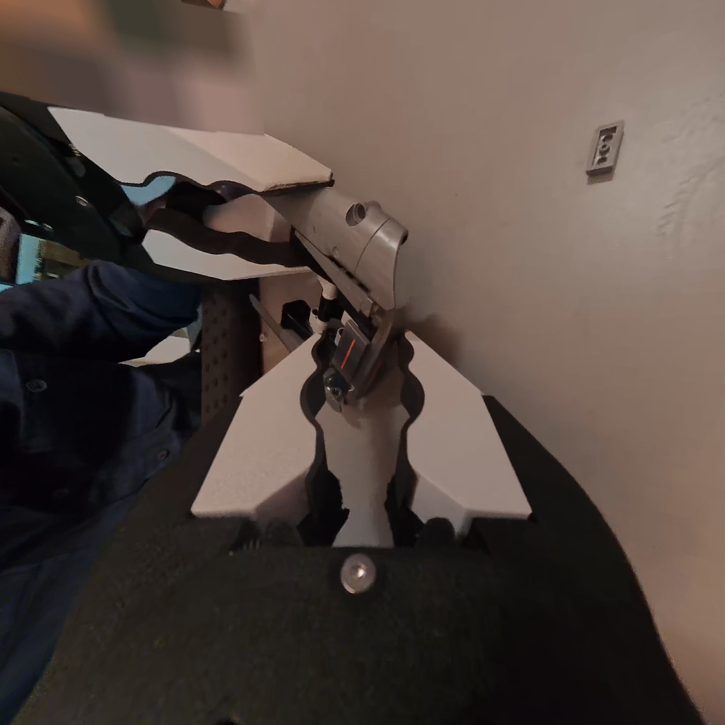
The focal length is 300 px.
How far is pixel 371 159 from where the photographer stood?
20.4cm

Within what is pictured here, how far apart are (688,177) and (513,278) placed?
0.057 m

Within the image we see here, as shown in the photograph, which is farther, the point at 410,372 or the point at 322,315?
the point at 322,315

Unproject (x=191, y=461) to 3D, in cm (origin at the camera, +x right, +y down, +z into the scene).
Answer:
(-4.1, 2.4, 7.2)

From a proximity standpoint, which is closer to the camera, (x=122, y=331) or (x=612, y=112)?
(x=612, y=112)

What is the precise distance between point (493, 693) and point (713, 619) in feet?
0.325

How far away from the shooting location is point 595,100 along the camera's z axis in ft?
0.388

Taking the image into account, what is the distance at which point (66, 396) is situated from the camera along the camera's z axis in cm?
31.0

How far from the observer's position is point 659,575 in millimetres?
93

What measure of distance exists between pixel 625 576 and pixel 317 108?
335 mm

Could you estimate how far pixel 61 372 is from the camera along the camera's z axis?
311 millimetres

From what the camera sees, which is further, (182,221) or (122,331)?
(122,331)

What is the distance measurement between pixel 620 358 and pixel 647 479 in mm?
40

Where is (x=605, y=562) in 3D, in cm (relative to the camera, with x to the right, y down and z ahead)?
(4.4, 3.6, 5.5)

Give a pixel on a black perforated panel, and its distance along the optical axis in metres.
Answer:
(227, 353), 0.279 metres

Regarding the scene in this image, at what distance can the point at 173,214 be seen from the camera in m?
0.155

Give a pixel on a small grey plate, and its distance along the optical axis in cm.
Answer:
(604, 151), 11.1 cm

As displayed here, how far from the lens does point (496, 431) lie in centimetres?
8.1

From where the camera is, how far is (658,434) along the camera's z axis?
9.7 cm
